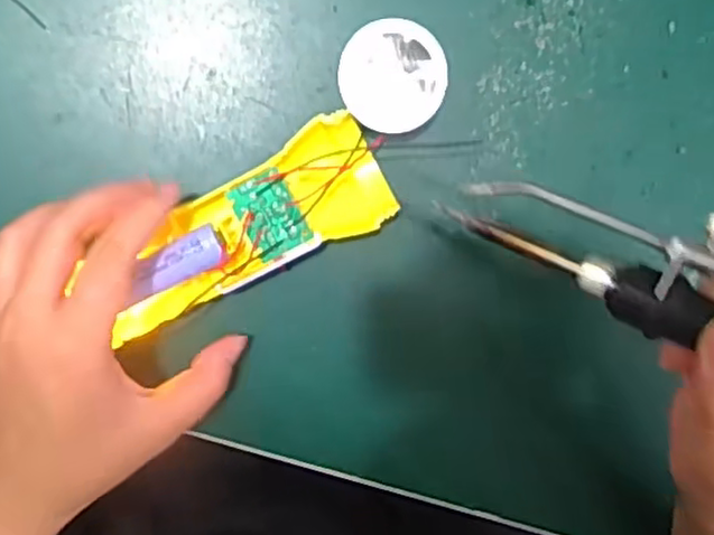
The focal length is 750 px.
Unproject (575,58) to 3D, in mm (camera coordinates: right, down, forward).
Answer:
(100, -96, 351)

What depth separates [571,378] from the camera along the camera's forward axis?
1.213 feet

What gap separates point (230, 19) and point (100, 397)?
0.175m

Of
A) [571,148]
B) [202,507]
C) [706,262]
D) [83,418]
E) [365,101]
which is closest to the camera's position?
[706,262]

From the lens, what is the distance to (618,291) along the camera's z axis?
0.804ft

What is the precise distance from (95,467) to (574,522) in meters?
0.226

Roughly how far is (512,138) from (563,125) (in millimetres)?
24

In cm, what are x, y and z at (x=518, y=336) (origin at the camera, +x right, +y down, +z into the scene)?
(7.8, 3.3, 36.9)

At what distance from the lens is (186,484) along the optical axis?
1.504 ft

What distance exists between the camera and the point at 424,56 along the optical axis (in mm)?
319

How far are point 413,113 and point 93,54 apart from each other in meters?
0.146

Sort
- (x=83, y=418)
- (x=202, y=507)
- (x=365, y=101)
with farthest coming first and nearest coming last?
(x=202, y=507) → (x=365, y=101) → (x=83, y=418)

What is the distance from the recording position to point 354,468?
14.23 inches

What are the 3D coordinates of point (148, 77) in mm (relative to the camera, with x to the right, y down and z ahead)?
(-94, -86, 336)

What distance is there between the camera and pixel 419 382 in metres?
0.366

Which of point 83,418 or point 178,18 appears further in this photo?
point 178,18

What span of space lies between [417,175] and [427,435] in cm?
12.6

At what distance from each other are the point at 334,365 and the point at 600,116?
170 millimetres

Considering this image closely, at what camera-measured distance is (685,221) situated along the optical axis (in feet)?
1.198

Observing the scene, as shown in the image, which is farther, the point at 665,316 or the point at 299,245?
the point at 299,245

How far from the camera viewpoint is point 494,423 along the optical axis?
37.2 cm

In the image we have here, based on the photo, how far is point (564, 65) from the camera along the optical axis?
0.351m

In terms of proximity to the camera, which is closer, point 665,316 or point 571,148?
point 665,316
